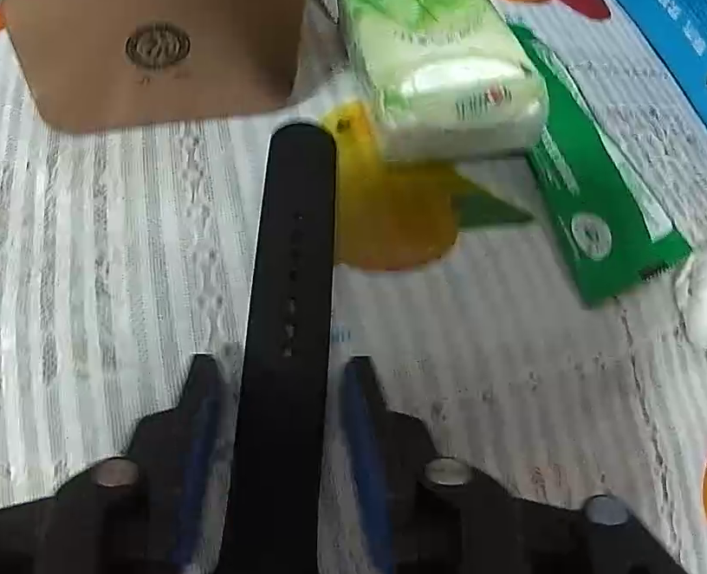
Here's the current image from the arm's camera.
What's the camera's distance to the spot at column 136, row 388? 0.122 meters
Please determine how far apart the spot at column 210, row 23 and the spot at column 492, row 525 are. 0.128 meters
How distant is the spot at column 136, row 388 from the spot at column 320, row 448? 0.047 meters
